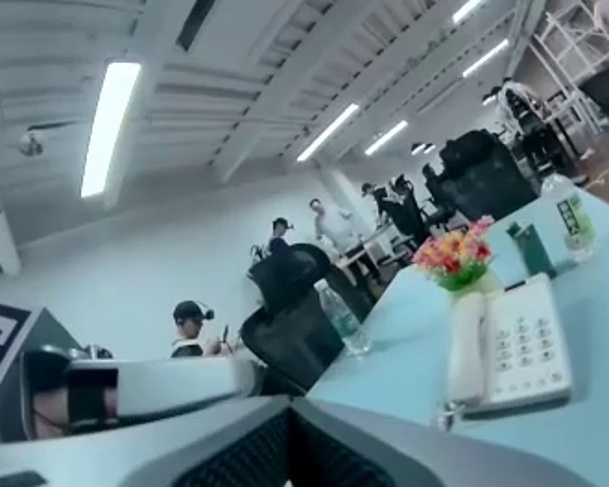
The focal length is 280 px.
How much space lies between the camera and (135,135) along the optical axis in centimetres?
210.6

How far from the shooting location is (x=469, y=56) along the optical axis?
13.411 ft

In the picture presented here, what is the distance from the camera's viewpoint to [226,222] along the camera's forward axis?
3616mm

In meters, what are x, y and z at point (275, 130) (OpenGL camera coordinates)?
(-0.411, 1.665, -3.924)

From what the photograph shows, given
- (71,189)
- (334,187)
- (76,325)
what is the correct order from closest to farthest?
(76,325)
(71,189)
(334,187)

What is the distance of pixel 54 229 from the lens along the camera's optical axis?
7.562ft

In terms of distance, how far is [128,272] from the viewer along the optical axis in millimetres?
2632

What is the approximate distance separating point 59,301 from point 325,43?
3.630 meters

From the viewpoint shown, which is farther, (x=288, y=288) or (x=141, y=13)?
(x=141, y=13)

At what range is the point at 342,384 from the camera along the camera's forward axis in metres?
0.621

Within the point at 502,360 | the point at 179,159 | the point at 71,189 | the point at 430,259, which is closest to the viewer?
the point at 502,360

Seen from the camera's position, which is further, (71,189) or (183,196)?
(183,196)

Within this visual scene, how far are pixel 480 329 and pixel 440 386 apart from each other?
0.121 metres

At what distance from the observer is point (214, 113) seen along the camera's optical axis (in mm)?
2947

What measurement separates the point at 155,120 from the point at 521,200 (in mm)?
3059

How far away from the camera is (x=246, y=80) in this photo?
8.961ft

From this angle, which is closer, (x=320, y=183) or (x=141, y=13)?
(x=141, y=13)

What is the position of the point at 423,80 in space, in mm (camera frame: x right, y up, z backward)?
(2027, 2784, -4212)

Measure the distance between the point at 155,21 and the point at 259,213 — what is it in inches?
110.30

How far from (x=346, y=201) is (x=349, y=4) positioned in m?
2.970

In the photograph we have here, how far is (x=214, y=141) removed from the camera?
11.395ft

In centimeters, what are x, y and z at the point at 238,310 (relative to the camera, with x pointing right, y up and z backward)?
(-76.5, -78.7, -314.7)

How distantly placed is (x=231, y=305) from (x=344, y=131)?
359.9 cm
